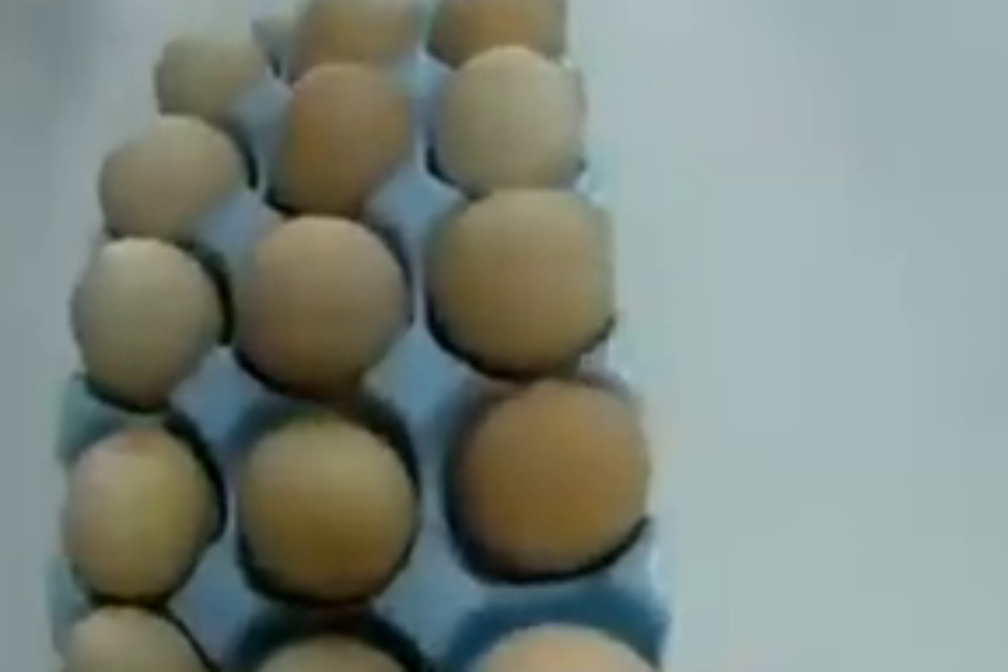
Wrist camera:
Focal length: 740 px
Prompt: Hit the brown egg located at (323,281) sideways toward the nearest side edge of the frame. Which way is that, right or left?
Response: Left.

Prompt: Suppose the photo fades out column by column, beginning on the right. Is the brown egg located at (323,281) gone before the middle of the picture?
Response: No.

